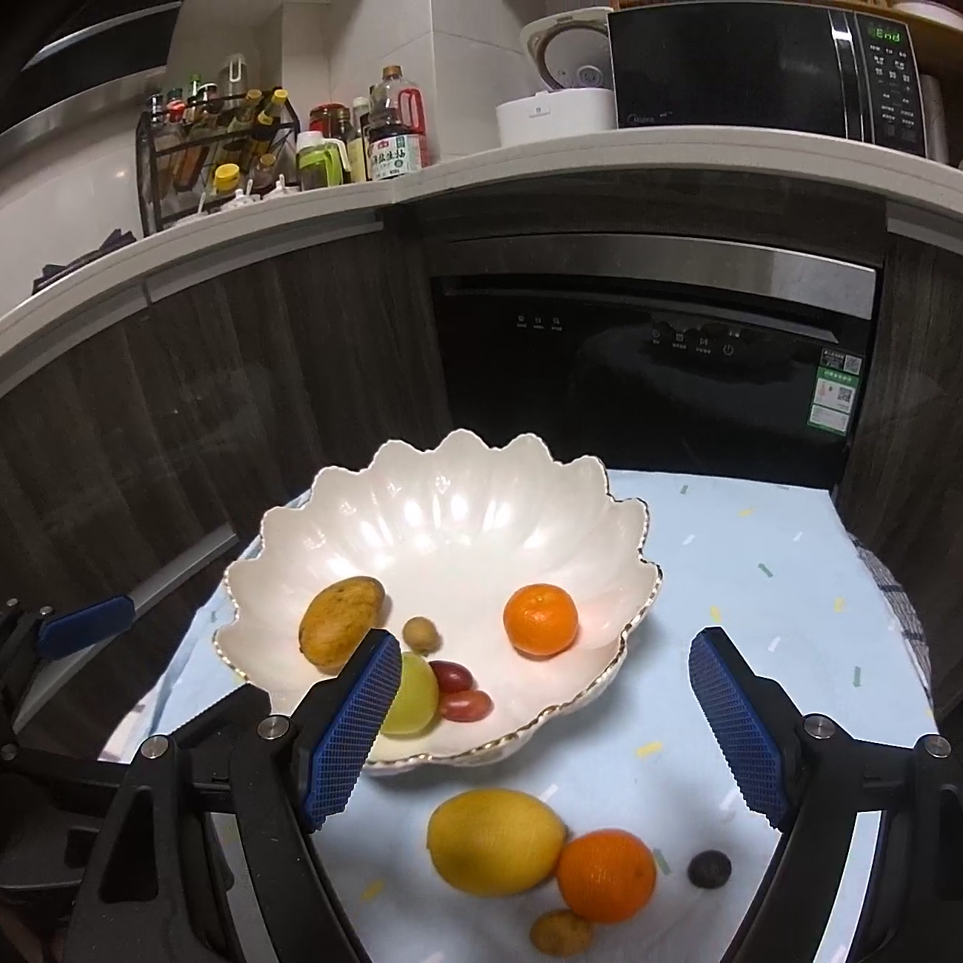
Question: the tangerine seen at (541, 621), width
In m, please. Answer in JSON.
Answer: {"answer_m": 0.044}

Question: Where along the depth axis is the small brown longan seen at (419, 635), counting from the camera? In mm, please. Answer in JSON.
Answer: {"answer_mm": 269}

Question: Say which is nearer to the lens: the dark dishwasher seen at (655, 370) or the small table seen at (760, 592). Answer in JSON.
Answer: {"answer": "small table"}

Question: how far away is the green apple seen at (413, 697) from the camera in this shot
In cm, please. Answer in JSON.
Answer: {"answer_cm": 21.2}

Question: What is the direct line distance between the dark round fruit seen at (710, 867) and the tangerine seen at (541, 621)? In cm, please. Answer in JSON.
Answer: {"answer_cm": 16.4}

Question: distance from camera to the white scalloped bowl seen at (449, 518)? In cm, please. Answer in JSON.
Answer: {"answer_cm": 36.6}

